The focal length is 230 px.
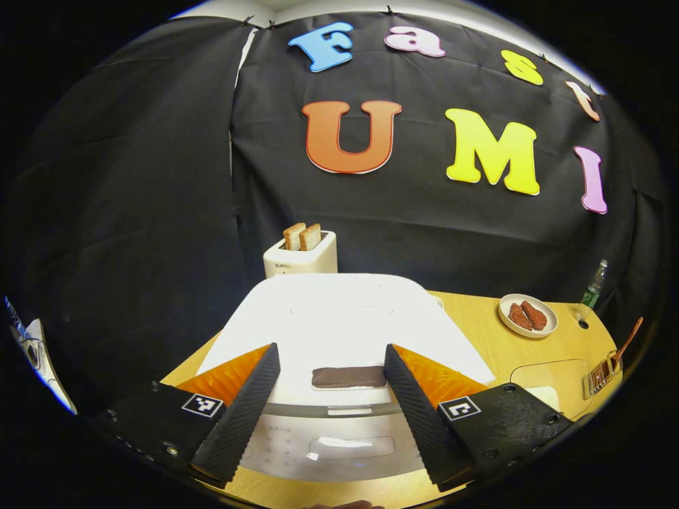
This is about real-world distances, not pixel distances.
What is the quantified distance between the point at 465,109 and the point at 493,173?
25.9 centimetres

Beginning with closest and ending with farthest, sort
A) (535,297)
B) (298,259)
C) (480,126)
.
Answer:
(298,259) < (480,126) < (535,297)

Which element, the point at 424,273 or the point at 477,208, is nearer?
the point at 477,208

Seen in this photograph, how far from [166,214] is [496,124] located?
1.11 meters

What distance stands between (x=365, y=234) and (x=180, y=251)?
24.58 inches

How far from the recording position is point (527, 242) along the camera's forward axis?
22.80 inches

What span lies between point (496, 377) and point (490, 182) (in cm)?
62.3

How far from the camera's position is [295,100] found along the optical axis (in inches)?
23.48

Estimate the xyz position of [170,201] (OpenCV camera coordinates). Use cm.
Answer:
(-53.4, -19.1, 54.9)

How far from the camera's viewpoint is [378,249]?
0.73 m

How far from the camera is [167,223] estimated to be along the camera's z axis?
56.1 cm

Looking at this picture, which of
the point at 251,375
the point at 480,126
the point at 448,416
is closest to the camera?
the point at 448,416

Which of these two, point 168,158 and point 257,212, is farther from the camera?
point 257,212

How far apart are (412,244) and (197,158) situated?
2.592 ft

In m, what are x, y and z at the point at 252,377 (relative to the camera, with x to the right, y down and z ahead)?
(-0.047, 0.075, 0.098)

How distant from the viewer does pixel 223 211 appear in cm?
72.2

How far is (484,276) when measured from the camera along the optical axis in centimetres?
66.8

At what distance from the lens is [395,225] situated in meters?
0.69

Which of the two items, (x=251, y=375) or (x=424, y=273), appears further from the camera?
(x=424, y=273)

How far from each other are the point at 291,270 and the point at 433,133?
2.012 ft

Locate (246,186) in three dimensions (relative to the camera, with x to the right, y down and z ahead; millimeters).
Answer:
(-337, -281, 735)

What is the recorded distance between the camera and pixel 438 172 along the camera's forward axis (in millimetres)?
602

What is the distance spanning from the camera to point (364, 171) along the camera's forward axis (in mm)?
648
